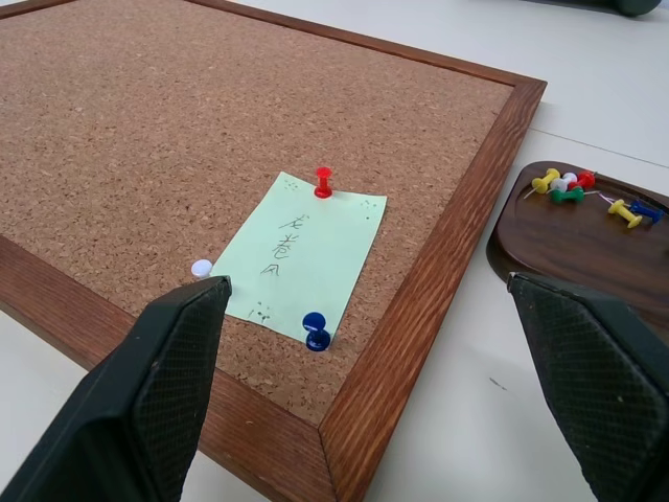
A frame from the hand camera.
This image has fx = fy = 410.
> If you slide a card upward over the picture from the bottom, which of the green note or the blue pushpin disappears later?
(1) the green note
(2) the blue pushpin
1
> Measuring distance in pixels from the image's bottom edge, which of the green note or the blue pushpin is closer?
(1) the blue pushpin
(2) the green note
1
